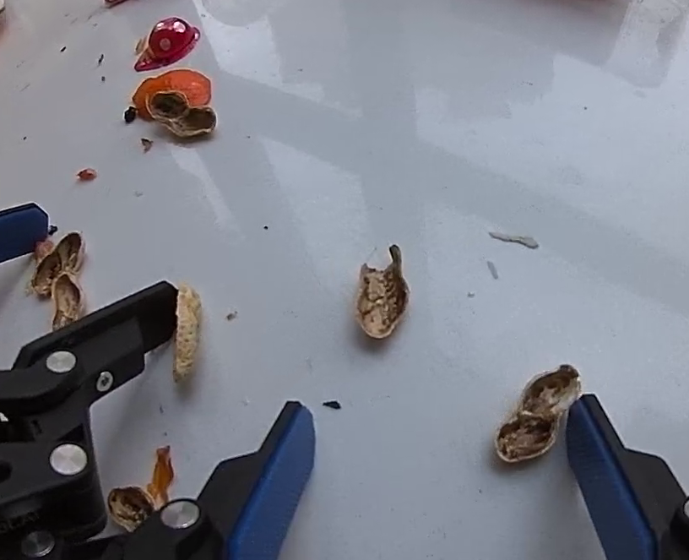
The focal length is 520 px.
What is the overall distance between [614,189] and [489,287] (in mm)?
53

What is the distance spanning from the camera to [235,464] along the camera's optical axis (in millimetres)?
95

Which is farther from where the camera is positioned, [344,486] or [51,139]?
[51,139]

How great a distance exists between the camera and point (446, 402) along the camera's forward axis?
0.124 metres

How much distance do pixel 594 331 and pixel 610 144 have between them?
0.069 m

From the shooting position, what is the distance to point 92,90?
0.220 meters

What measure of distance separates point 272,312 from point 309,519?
5.7 centimetres

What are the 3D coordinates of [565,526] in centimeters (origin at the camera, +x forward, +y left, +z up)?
(10.3, -5.0, -5.9)

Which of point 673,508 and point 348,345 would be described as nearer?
point 673,508

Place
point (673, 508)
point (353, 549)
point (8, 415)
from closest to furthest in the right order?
1. point (673, 508)
2. point (8, 415)
3. point (353, 549)

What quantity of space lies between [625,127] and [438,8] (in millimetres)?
98

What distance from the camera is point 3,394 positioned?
88mm

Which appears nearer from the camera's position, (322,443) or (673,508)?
(673,508)

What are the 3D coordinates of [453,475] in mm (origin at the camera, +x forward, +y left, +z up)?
(115, -25, -47)

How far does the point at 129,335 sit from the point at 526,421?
99 millimetres

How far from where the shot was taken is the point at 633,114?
15.5 centimetres

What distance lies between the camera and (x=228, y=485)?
3.47 inches

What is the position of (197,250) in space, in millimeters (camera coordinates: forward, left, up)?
(160, 47, 9)

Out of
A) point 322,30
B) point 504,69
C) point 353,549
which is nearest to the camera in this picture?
point 353,549

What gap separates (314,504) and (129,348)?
5.8cm

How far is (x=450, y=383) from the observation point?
0.126 meters

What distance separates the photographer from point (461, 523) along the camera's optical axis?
0.109 meters

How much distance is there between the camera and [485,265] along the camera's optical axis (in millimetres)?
139
